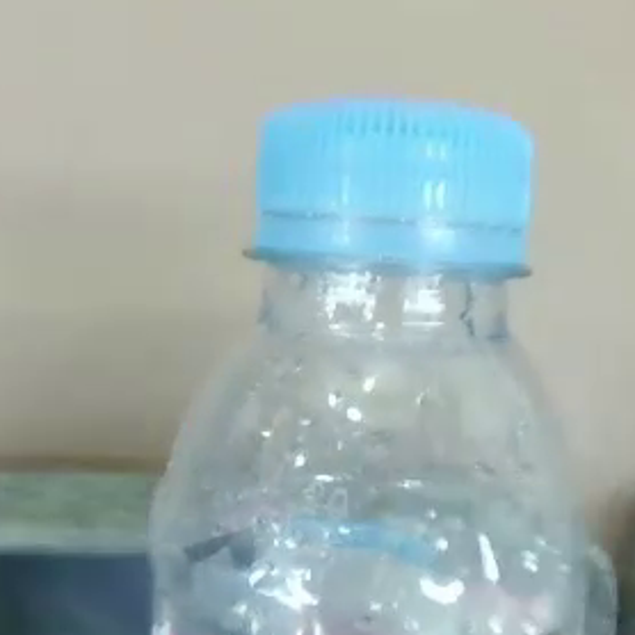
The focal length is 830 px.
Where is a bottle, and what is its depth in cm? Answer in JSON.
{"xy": [366, 537], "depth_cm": 9.0}
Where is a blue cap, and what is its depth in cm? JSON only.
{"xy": [371, 183], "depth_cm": 8.8}
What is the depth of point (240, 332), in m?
0.35
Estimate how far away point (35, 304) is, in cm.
33.9
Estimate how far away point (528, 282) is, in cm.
36.5
